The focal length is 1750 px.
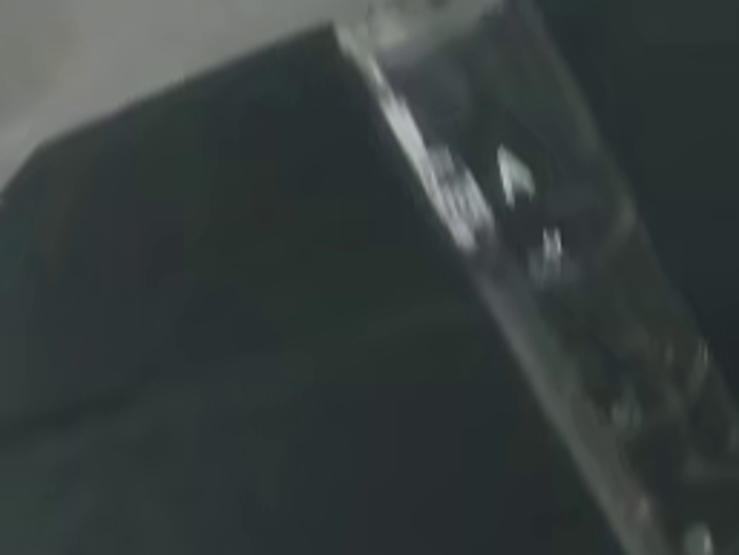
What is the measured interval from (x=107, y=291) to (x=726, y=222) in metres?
0.321

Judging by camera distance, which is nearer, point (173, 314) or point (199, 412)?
point (199, 412)

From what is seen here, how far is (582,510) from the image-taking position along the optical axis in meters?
0.488

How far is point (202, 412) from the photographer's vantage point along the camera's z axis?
0.650 metres

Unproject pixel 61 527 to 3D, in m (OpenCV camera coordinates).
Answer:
(-0.112, 0.091, 0.630)

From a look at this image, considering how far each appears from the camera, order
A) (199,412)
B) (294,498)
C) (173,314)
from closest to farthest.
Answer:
(294,498) → (199,412) → (173,314)

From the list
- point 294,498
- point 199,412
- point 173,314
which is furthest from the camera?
point 173,314

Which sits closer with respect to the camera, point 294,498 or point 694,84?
point 294,498

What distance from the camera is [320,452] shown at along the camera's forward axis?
58.3 cm

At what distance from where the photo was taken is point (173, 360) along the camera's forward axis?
0.702m

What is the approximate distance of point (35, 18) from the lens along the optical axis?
1073 mm

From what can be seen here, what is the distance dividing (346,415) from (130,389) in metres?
0.136

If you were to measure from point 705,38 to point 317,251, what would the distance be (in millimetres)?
172

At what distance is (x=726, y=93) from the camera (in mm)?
659

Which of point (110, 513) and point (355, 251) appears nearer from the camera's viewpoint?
point (110, 513)

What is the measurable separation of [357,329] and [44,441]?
0.479 ft

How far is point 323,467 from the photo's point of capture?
57.4 cm

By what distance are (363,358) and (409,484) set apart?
91 mm

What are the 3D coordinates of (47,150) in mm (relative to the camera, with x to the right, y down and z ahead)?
(-192, -76, 1041)

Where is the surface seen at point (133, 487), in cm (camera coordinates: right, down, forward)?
(-8.5, 7.6, 62.8)

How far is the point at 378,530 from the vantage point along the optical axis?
1.734ft

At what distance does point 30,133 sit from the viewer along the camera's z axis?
1.132 metres

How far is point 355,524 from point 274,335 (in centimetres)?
15.1
